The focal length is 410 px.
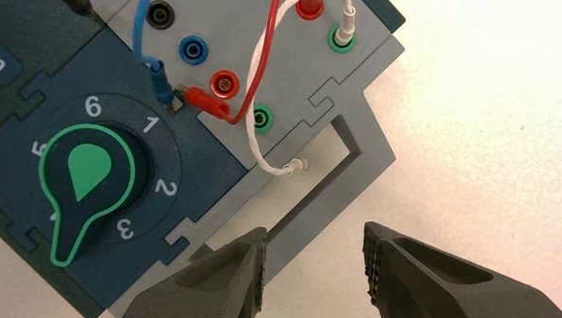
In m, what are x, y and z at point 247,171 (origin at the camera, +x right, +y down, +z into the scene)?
(-0.016, 0.007, 0.205)

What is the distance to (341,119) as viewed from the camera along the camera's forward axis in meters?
0.206

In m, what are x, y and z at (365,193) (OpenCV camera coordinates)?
(0.061, 0.025, 0.293)

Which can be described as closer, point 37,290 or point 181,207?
point 181,207

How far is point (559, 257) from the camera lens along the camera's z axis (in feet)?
0.973

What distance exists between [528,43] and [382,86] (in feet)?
0.372

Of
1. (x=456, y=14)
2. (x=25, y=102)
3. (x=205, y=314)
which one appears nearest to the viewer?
(x=205, y=314)

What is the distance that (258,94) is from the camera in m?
0.203

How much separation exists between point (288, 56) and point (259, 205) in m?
0.125

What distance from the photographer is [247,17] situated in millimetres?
202

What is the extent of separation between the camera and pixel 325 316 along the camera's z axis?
296mm

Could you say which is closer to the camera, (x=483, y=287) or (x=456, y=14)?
(x=483, y=287)

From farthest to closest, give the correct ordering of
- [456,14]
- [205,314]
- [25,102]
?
[456,14], [25,102], [205,314]

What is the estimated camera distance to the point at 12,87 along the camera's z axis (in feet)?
0.658

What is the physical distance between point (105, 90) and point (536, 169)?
0.962ft

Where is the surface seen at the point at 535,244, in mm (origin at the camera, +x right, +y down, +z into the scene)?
(191, 64, 296)

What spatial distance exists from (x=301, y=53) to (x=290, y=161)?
0.054m

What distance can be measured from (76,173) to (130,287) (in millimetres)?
64

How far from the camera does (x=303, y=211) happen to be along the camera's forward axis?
0.668 ft

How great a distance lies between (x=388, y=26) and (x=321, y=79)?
1.71 inches

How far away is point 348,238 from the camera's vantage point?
0.965 ft

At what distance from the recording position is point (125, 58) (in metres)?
0.202

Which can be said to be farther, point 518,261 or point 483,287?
point 518,261
